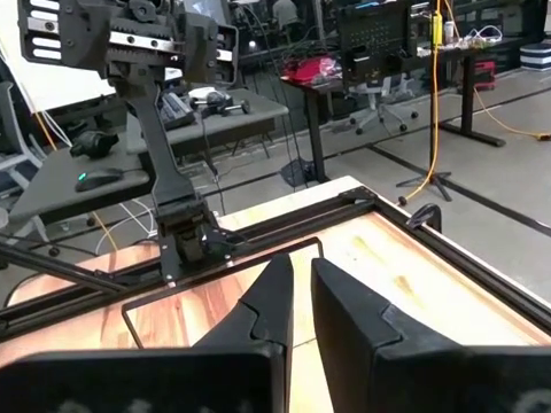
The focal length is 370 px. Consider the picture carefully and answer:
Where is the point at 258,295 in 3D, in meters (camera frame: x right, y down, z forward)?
(-0.003, 0.018, 0.077)

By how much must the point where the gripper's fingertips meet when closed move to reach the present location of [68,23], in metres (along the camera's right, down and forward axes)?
(-0.174, -0.163, 0.182)

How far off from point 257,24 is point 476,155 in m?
2.173

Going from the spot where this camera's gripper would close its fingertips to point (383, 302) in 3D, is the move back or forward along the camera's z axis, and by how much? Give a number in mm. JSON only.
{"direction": "back", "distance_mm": 34}

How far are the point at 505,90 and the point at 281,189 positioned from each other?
3011mm

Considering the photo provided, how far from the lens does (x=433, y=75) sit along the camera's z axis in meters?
2.402

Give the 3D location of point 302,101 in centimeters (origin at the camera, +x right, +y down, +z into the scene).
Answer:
(25.8, -99.9, 353.9)

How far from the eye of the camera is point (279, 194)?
2803 mm

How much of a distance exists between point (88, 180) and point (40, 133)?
7.326 ft

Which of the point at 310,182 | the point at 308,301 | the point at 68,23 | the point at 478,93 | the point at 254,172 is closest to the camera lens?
the point at 68,23

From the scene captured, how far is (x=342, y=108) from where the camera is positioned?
12.080 feet

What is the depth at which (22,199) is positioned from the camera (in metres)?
1.027

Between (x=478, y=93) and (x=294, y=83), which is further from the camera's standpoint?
(x=478, y=93)

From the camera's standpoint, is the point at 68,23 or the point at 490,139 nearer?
the point at 68,23

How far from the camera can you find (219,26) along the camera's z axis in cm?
37.0

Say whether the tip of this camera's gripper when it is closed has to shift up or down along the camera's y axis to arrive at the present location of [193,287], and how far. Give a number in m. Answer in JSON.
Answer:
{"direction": "down", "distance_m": 0.122}

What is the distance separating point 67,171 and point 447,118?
348.4 cm

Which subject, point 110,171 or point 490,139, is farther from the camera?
point 490,139

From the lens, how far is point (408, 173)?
278.1 centimetres

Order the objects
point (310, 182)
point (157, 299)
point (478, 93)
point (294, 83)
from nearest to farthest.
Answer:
point (157, 299)
point (294, 83)
point (310, 182)
point (478, 93)

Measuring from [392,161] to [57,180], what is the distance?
2.534 metres

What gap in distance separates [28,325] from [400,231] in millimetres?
662

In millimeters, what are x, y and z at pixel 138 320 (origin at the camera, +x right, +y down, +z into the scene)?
(-221, 184, 597)

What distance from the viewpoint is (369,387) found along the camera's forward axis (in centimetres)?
6.1

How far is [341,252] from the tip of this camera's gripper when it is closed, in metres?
0.557

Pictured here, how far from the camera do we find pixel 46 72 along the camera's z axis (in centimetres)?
270.6

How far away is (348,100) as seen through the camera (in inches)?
144.09
